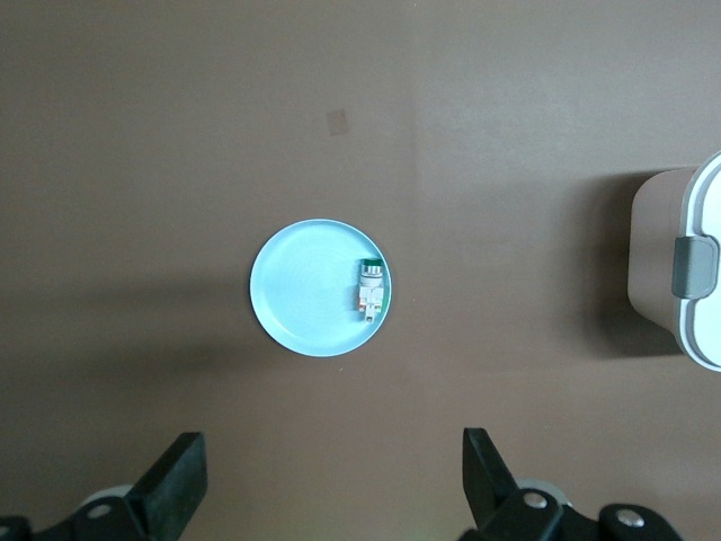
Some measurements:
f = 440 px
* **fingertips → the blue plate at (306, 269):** 42.8 centimetres
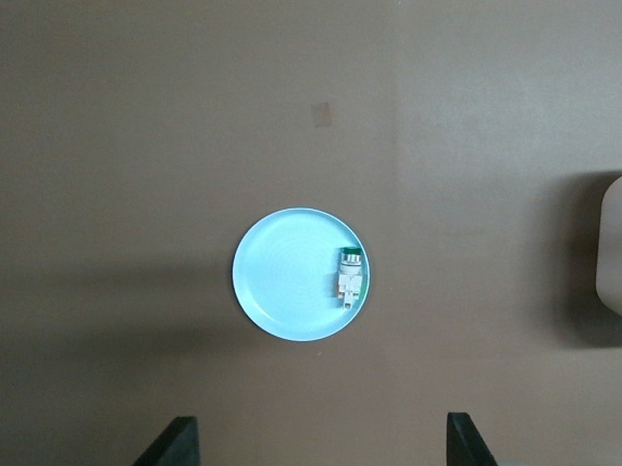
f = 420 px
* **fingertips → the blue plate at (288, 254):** 42.8 centimetres
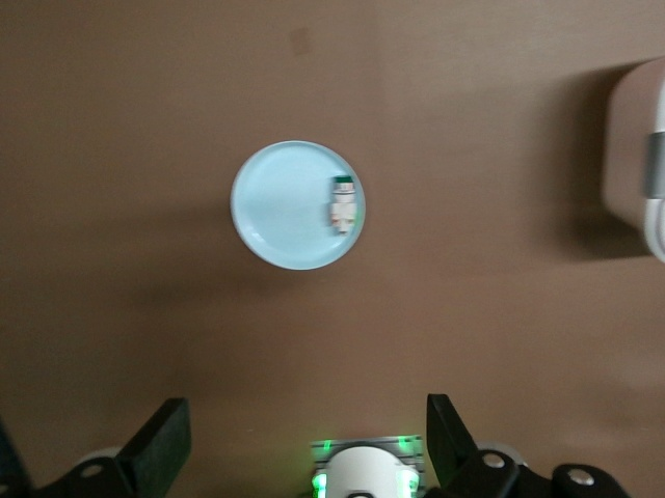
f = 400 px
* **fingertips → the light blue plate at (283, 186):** 43.9 centimetres
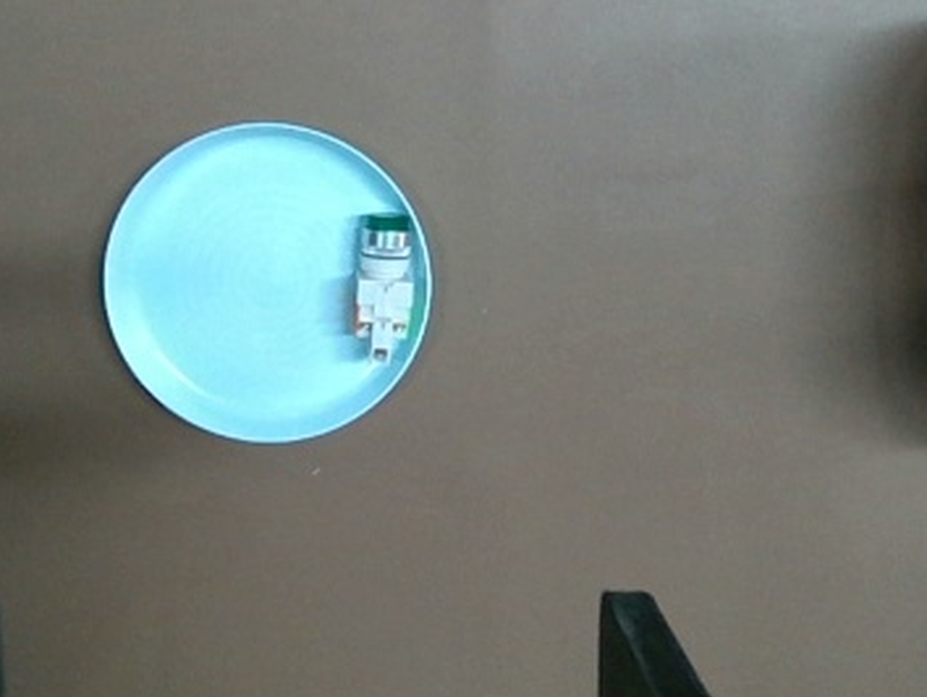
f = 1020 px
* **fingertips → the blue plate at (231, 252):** 42.9 centimetres
